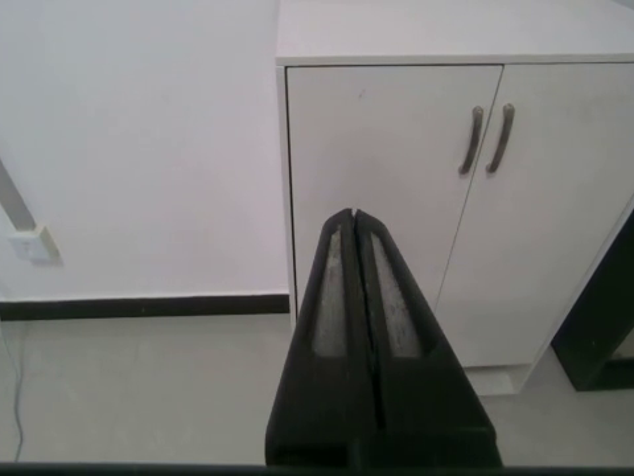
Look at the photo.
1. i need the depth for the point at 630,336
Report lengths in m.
approx. 0.899 m
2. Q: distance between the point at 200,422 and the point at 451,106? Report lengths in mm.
approx. 864 mm
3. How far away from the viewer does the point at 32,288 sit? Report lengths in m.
approx. 1.111 m
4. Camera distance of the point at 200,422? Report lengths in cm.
approx. 98.7 cm
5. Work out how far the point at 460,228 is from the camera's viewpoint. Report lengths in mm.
approx. 663 mm
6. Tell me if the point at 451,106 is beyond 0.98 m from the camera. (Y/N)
N
